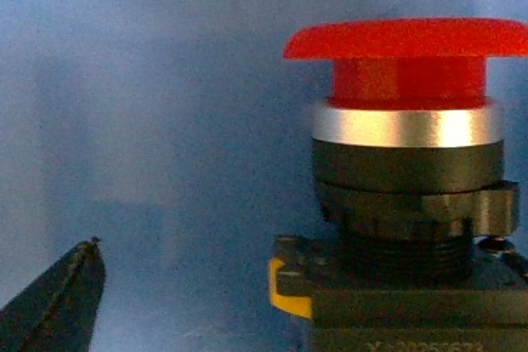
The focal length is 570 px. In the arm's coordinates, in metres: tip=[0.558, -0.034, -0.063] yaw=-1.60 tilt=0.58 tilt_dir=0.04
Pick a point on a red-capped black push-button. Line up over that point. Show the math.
Red-capped black push-button: at (409, 205)
Where the gripper would land: (287, 245)
Error right in the image ≈ 0.015 m
Error up in the image ≈ 0.009 m
Image right, in the arm's axes = (cos(yaw), sin(yaw)) = (cos(-1.60), sin(-1.60)) = (-0.029, -1.000)
Image up, in the arm's axes = (-sin(yaw), cos(yaw)) = (1.000, -0.029)
Move = error right * image right + error up * image up = 0.015 * (-0.029, -1.000) + 0.009 * (1.000, -0.029) = (0.009, -0.015) m
New position = tip + move = (0.558, -0.034) + (0.009, -0.015) = (0.567, -0.049) m
Distance to move = sqrt(0.009^2 + (-0.015)^2) = 0.017 m
Lined up to begin with (within 0.02 m)? 0.017 < 0.02, so yes
